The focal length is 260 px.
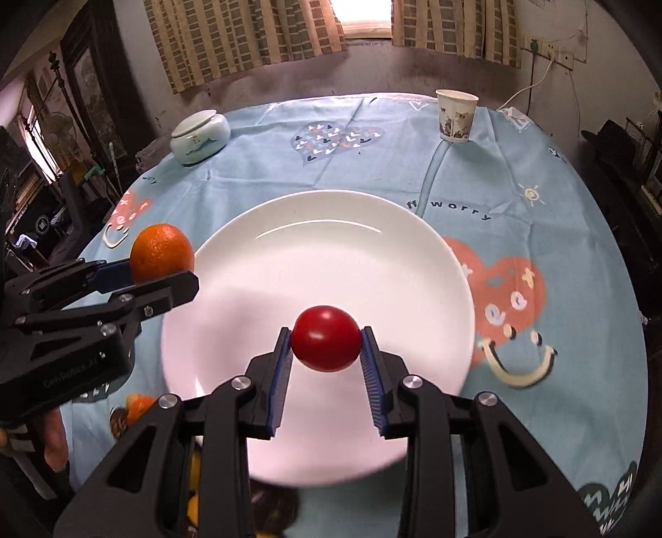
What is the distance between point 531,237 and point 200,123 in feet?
1.88

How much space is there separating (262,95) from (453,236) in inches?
45.44

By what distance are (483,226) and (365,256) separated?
0.14 metres

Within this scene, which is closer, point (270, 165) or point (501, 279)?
point (501, 279)

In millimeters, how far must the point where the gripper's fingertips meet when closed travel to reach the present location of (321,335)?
26

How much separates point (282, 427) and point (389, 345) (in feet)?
0.33

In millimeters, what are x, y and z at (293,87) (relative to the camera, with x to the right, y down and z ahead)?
(-152, -811, 910)

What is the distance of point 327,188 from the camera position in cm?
30.9

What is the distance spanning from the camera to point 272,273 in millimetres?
240

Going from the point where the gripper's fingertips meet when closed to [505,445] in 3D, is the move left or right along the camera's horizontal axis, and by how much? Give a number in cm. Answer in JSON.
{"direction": "right", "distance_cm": 4.8}

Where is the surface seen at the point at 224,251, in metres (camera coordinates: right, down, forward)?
(-0.106, -0.020, 0.246)

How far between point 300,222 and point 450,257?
0.495 feet

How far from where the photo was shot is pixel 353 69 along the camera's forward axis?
0.79 metres

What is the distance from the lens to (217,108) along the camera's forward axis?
3.411ft

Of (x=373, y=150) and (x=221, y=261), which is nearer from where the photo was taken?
(x=221, y=261)

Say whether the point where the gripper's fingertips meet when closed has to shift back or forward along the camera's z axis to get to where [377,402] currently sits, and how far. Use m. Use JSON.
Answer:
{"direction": "back", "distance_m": 0.057}

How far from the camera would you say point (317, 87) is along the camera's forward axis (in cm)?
89.1

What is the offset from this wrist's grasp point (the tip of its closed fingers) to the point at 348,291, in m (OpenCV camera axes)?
(0.016, -0.019, 0.087)

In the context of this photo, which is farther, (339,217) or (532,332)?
(339,217)

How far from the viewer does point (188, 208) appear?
34.8cm

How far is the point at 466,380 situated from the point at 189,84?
144.6 cm

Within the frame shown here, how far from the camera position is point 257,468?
0.12m

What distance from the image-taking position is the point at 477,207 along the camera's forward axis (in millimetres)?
253

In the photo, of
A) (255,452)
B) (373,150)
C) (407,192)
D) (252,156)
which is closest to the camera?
(255,452)

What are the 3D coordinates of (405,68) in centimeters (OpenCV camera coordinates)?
(30.3, -79.1, 72.6)

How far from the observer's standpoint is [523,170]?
0.895ft

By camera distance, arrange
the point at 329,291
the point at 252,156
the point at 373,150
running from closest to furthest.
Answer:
the point at 329,291 < the point at 373,150 < the point at 252,156
